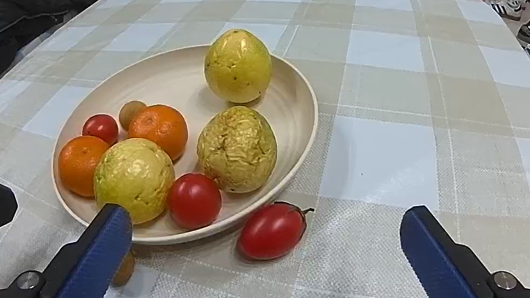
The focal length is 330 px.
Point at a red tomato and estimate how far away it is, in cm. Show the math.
Pixel: (194, 197)
Opposite edges: (167, 200), (221, 200)
Apparent span = 221 - 167 = 54 px
Real span ~ 3.3 cm
Depth = focal length * real span / apparent span = 330 * 3.3 / 54 = 20.2 cm
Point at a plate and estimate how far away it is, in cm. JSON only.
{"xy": [170, 77], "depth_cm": 33.7}
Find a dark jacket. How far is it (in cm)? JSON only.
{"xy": [13, 8], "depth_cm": 72.1}
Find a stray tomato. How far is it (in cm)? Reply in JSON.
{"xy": [101, 126], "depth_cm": 25.5}
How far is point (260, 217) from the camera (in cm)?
18.5
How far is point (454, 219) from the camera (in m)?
0.19
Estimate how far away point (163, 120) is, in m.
0.24
